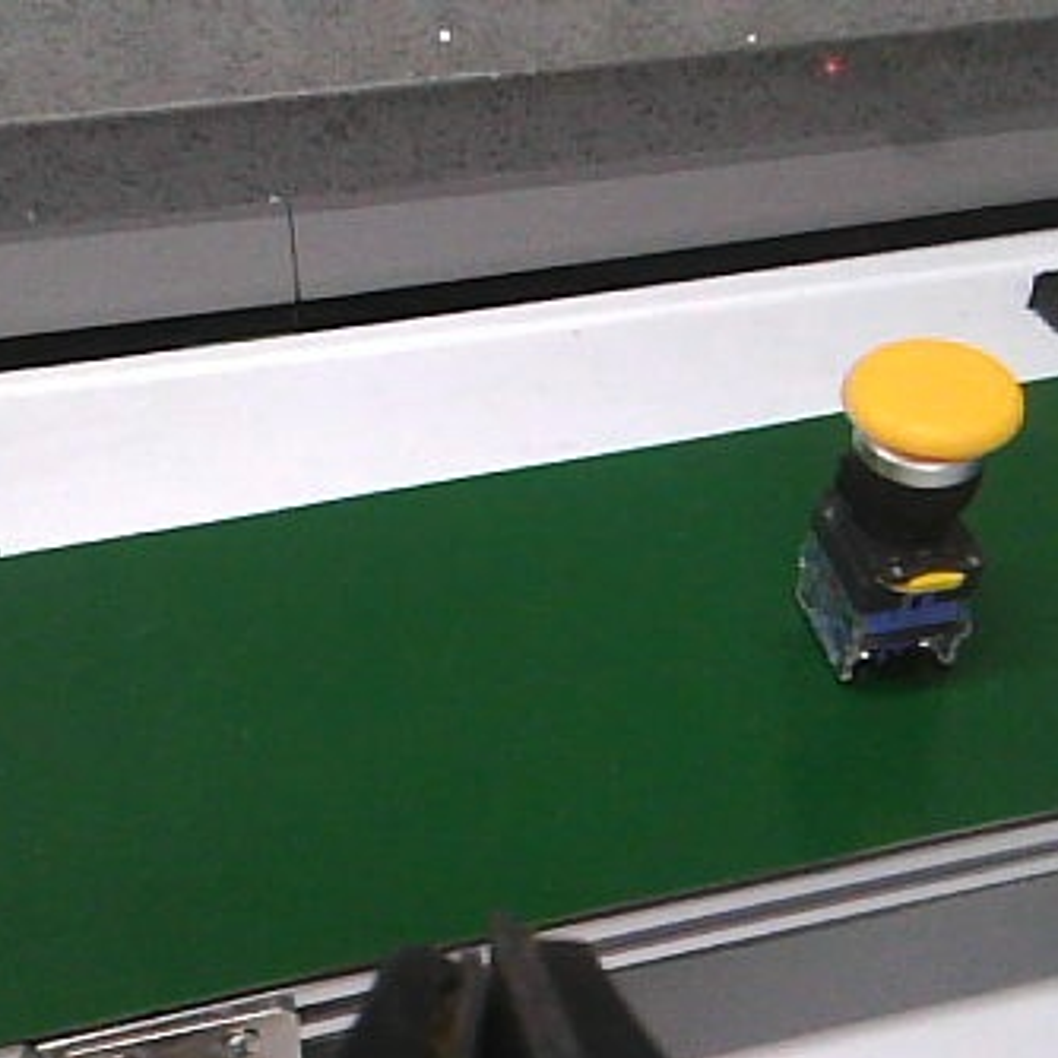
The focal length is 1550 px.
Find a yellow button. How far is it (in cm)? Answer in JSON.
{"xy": [936, 397], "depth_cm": 32.0}
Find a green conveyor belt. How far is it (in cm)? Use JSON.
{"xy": [36, 793], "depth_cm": 35.6}
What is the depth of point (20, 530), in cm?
51.8
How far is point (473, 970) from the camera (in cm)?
11.4
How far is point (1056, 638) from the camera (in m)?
0.39
